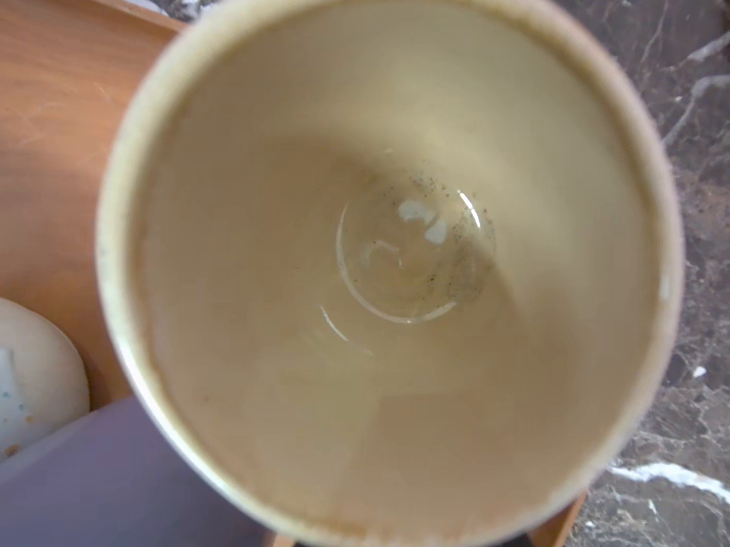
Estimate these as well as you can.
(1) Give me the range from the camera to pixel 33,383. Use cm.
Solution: 14.0
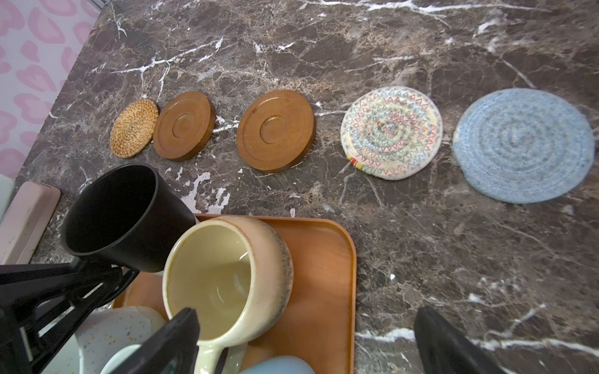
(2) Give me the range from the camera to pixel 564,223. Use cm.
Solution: 18.5
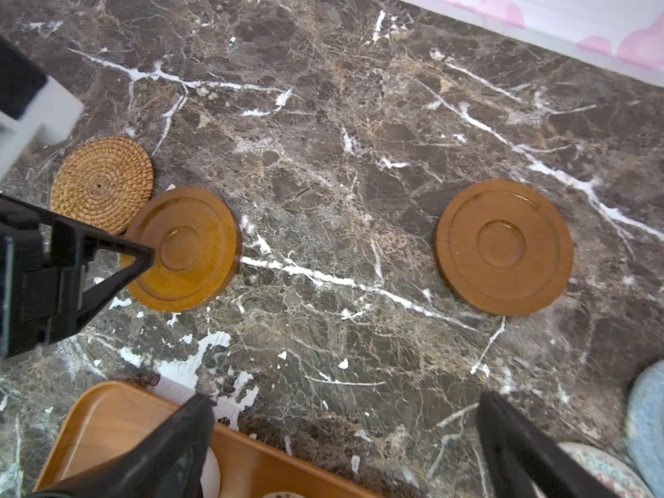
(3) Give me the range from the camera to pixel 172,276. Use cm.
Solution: 25.7
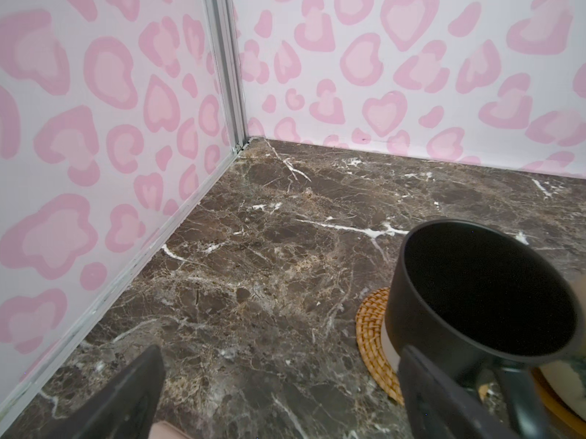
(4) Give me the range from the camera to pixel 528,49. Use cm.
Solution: 35.5
